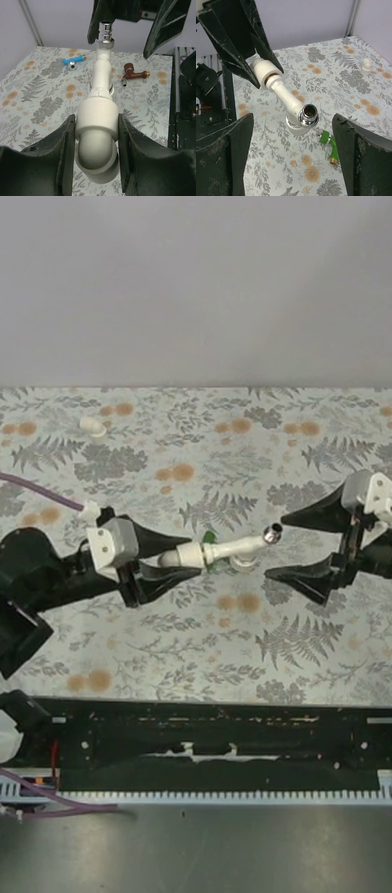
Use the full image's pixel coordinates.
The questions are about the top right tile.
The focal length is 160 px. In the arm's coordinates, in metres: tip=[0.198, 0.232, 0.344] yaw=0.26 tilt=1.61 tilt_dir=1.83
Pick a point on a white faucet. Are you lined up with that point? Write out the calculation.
White faucet: at (285, 95)
Where the gripper would land, going straight down: (292, 193)
Gap right in the image ≈ -0.010 m
Gap up in the image ≈ 0.057 m
Image right, in the arm's axes = (cos(yaw), sin(yaw)) = (cos(0.26), sin(0.26)) = (0.966, 0.257)
Image up, in the arm's axes = (-sin(yaw), cos(yaw)) = (-0.257, 0.966)
Move = gap right * image right + gap up * image up = -0.010 * (0.966, 0.257) + 0.057 * (-0.257, 0.966) = (-0.024, 0.052) m
Goal = tip + move = (0.198, 0.232) + (-0.024, 0.052) = (0.174, 0.284) m
Distance to move = sqrt((-0.024)^2 + 0.052^2) = 0.057 m
Lined up (within 0.02 m)? 0.057 >= 0.02, so no
